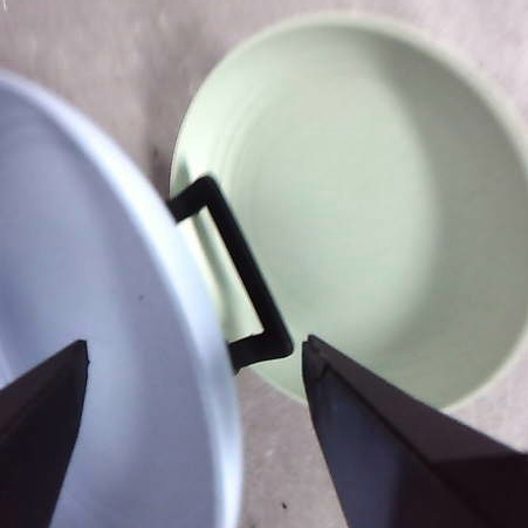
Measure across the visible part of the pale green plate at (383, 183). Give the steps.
True size ≈ 17.9 cm
Edge pixels: (251, 41), (512, 358)
Size in pixels = √((512 - 251)² + (358 - 41)²) = 411 px
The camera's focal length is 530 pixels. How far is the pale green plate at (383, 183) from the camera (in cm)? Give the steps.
Depth = focal length × true size / size in pixels = 530 × 17.9 / 411 = 23.1 cm
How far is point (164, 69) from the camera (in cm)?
38.8
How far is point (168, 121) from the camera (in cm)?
37.6
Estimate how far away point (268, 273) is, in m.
0.300
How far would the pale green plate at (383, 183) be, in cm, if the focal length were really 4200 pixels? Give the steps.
Depth = focal length × true size / size in pixels = 4200 × 17.9 / 411 = 182.9 cm
